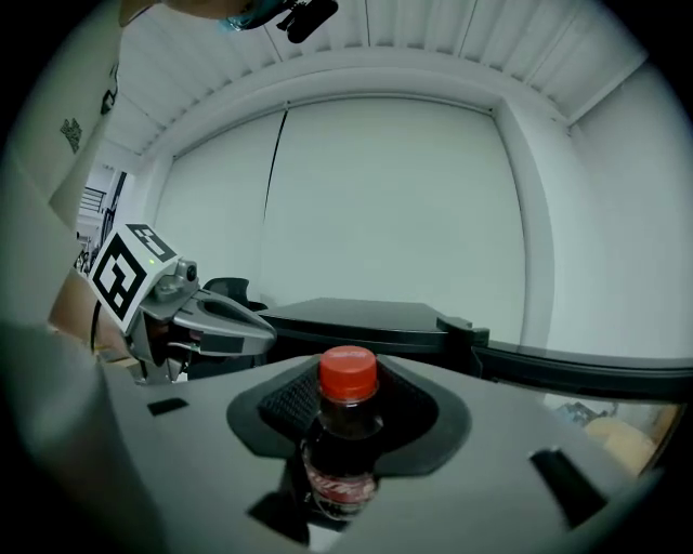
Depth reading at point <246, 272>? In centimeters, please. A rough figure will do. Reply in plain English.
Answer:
About 101cm from the camera.
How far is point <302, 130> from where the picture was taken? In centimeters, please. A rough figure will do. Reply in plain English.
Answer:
About 97cm from the camera.
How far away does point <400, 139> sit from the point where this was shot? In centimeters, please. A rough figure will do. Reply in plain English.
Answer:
88cm, roughly.
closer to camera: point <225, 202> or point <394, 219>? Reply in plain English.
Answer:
Point <394, 219> is closer to the camera.
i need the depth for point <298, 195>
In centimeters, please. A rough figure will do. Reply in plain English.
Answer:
96cm, roughly.
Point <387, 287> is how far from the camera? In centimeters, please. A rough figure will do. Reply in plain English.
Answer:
It's about 89cm away.
